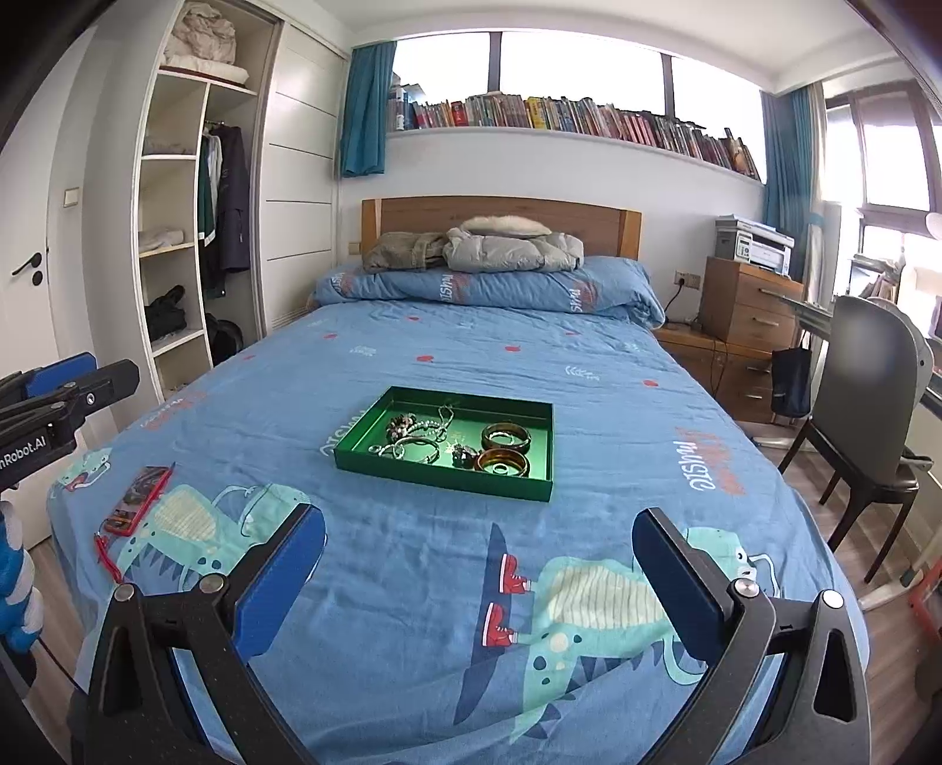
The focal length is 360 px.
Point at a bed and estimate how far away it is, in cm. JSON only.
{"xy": [413, 365], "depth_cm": 84.7}
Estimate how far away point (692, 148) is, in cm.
144.3
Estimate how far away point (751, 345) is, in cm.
150.2
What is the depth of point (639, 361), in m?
1.002
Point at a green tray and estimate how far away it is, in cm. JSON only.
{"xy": [354, 456], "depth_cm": 47.0}
